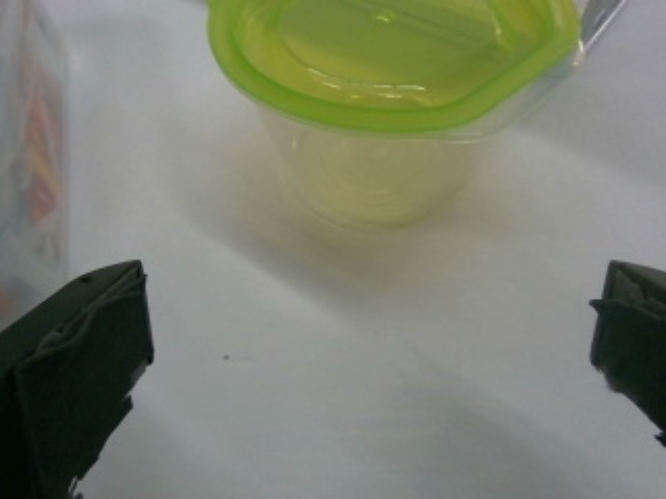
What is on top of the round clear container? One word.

Lid

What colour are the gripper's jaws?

The gripper's jaws are black.

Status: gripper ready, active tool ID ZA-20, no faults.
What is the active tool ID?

The active tool ID is ZA-20.

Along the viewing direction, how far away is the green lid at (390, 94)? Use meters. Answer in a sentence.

The scene depth at the green lid at (390, 94) is 0.206 m.

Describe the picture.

A clear plastic container with a green lid sits on a white surface between two dark gripper jaws, with part of another clear container at the left edge.

